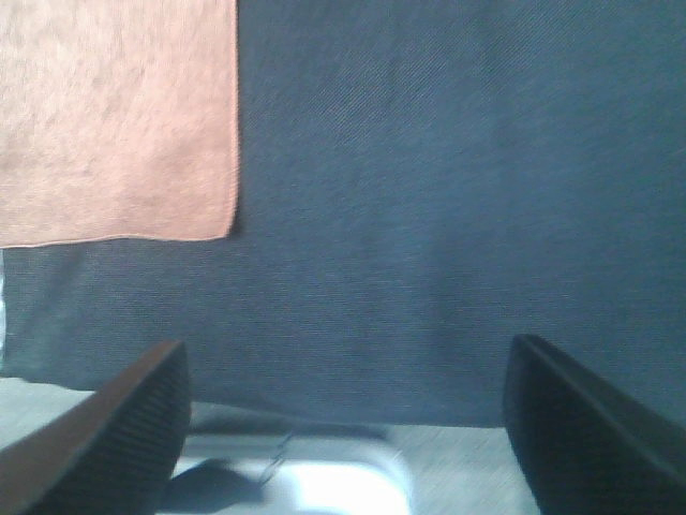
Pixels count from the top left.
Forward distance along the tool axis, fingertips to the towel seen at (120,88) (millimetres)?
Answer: 265 mm
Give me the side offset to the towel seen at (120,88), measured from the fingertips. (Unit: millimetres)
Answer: left 139 mm
